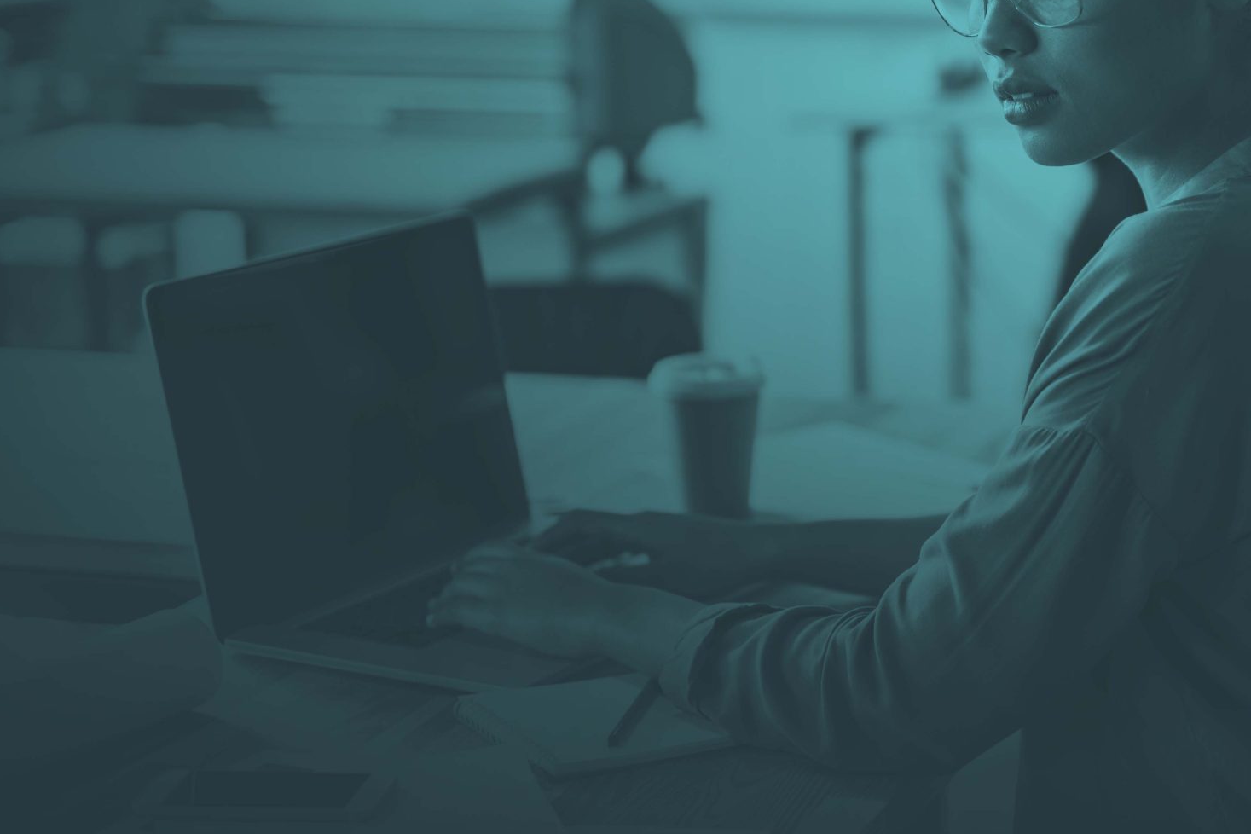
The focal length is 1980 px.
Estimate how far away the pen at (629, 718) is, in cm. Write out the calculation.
Edges: (655, 681), (608, 747)
Real span parallel to the image plane ≈ 4.3 cm
Span in the image = √((655 − 608)² + (747 − 681)²) = 81 px
Distance = focal length × real span / span in the image = 1980 × 4.3 / 81 = 105.1 cm
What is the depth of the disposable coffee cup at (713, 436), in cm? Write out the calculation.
Edges: (706, 353), (706, 515)
Real span parallel to the image plane ≈ 11.6 cm
Span in the image = 515 − 353 = 162 px
Distance = focal length × real span / span in the image = 1980 × 11.6 / 162 = 141.8 cm
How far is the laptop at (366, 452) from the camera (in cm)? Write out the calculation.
Edges: (350, 238), (459, 690)
Real span parallel to the image plane ≈ 28.9 cm
Span in the image = √((459 − 350)² + (690 − 238)²) = 465 px
Distance = focal length × real span / span in the image = 1980 × 28.9 / 465 = 123.1 cm
